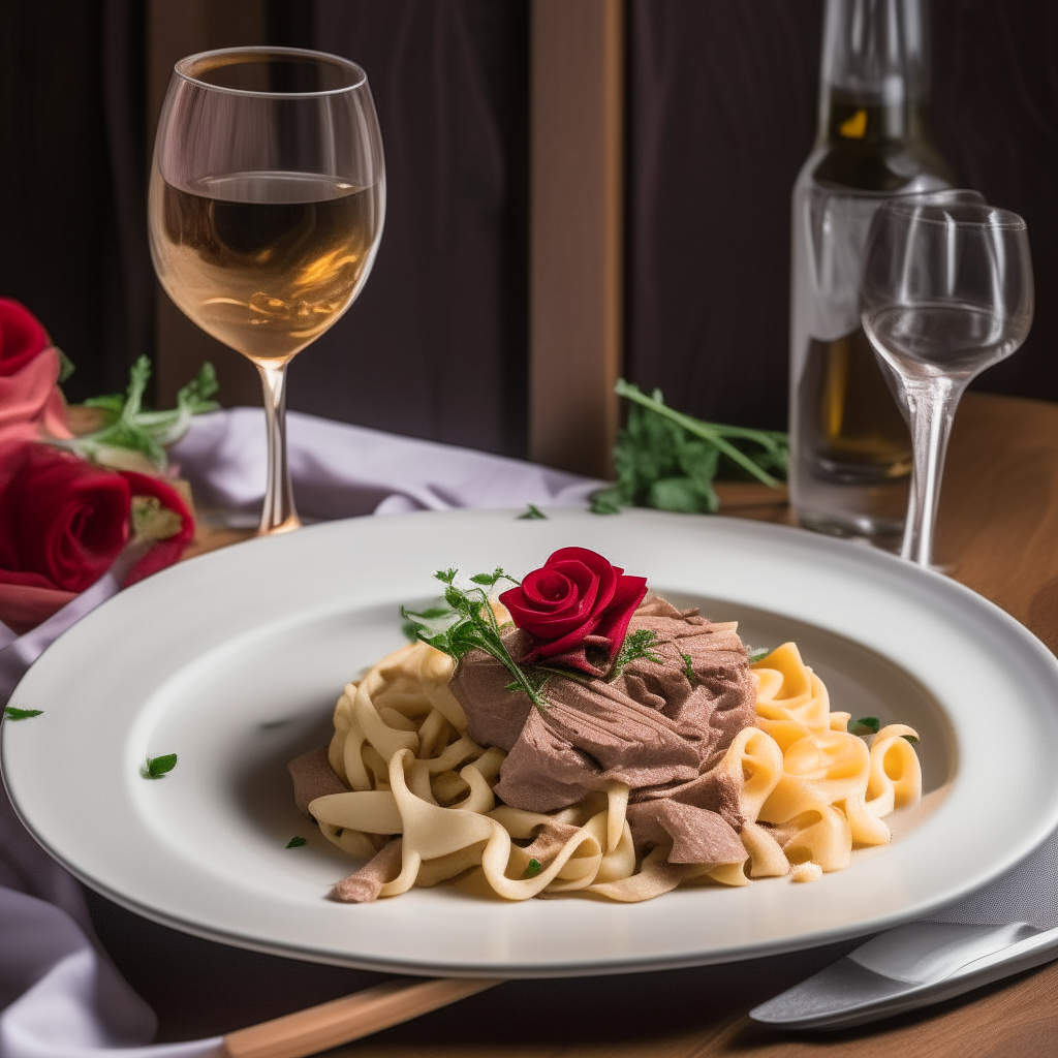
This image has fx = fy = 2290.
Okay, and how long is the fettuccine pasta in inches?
7.4 inches

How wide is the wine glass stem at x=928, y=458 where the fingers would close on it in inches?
0.4 inches

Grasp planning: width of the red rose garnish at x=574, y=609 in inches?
1.6 inches

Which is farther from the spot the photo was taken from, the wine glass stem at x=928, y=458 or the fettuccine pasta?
the wine glass stem

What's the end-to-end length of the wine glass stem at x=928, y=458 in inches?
2.7 inches

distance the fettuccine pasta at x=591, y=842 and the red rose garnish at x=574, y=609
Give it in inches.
2.8 inches

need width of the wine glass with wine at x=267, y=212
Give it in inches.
3.3 inches

